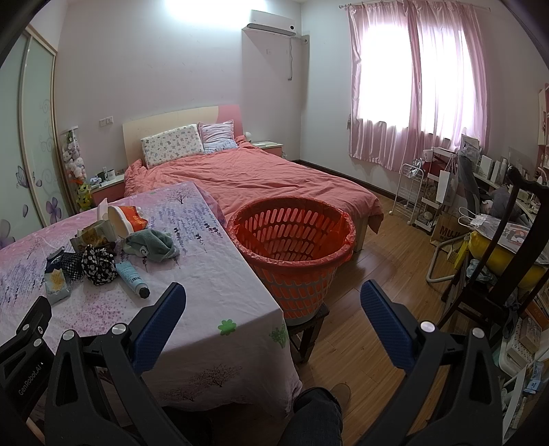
viewer distance to the spot at (x=248, y=225) ... 1.7 ft
the white rack located at (x=408, y=192) → the bed located at (x=257, y=178) length ... 5.7 ft
farther of the orange basket located at (x=292, y=247) and the bed located at (x=257, y=178) ... the bed
the spot at (x=119, y=228) camera range ... 1.1 ft
the white rack located at (x=408, y=192) depth value ... 6.7 ft
the spot at (x=124, y=99) depth estimate ... 5.3 ft
